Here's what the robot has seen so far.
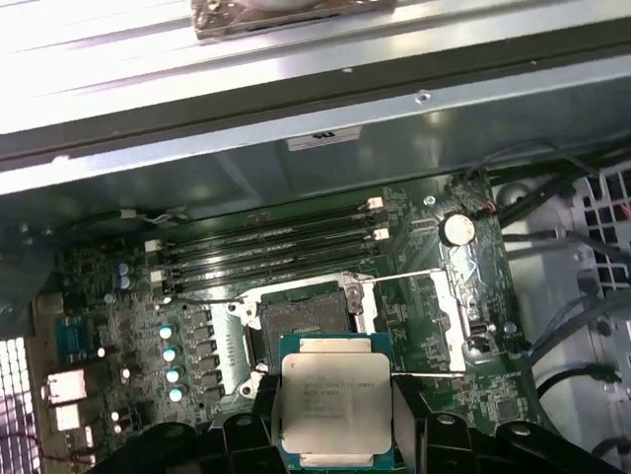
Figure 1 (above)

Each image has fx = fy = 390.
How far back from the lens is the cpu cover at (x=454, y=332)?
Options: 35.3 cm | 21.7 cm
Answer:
21.7 cm
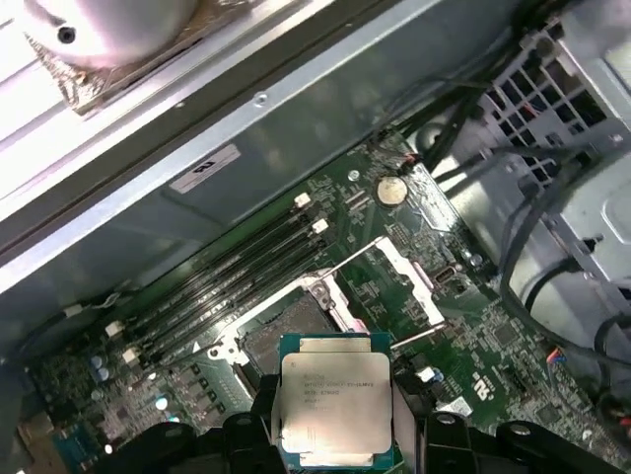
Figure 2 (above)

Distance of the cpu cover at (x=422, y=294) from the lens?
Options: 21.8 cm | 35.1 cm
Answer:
21.8 cm
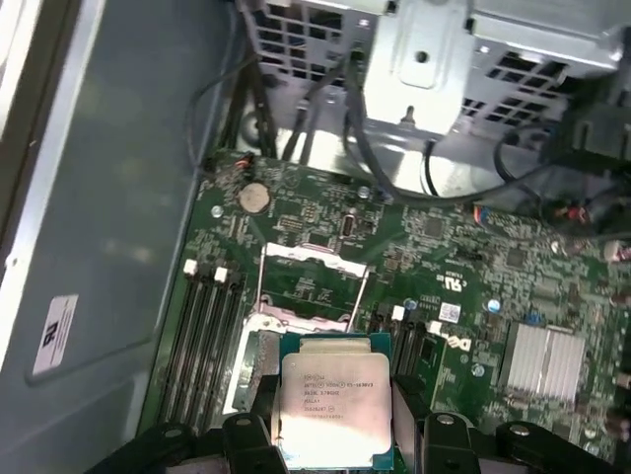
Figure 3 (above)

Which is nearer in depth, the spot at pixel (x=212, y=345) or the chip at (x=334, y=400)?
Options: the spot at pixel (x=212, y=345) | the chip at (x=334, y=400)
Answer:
the chip at (x=334, y=400)
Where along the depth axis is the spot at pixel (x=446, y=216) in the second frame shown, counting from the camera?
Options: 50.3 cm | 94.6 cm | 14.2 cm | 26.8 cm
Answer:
26.8 cm
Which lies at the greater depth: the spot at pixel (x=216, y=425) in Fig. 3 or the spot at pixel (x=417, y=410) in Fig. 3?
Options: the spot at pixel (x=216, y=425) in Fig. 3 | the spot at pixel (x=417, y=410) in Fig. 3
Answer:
the spot at pixel (x=216, y=425) in Fig. 3
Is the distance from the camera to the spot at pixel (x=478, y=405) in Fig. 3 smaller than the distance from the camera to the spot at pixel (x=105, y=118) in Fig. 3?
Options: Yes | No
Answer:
No
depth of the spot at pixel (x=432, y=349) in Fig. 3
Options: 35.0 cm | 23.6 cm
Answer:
23.6 cm
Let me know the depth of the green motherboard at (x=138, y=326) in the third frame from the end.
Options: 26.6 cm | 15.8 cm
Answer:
26.6 cm
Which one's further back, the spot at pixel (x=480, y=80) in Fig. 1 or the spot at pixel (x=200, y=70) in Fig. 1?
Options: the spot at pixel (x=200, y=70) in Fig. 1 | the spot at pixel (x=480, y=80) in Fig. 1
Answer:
the spot at pixel (x=200, y=70) in Fig. 1
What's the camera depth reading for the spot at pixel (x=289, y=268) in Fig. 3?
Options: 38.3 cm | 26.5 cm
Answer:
26.5 cm
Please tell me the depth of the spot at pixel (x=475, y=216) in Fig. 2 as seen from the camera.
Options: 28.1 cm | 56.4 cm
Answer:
28.1 cm
